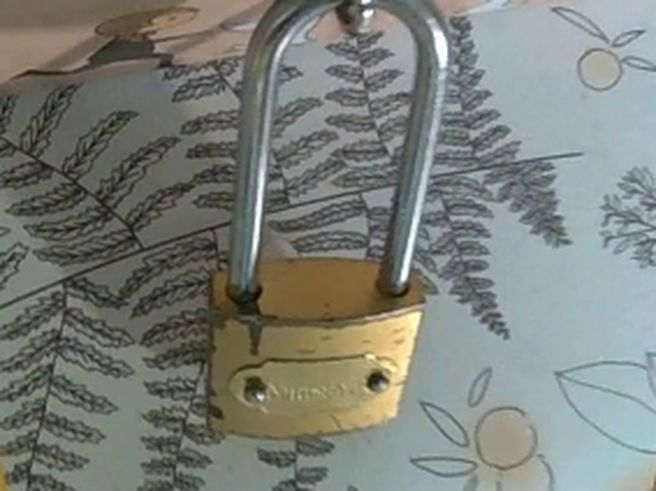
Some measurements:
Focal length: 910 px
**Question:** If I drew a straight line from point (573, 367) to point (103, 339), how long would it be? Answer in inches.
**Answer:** 3.1 inches

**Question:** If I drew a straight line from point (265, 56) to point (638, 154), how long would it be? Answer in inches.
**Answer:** 3.4 inches

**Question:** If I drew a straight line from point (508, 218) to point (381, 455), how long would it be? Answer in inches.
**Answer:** 1.8 inches

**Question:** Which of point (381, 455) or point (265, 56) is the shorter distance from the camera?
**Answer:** Point (265, 56)

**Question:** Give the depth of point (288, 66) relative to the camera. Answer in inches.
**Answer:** 5.9 inches

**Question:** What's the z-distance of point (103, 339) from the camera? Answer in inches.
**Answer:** 5.6 inches

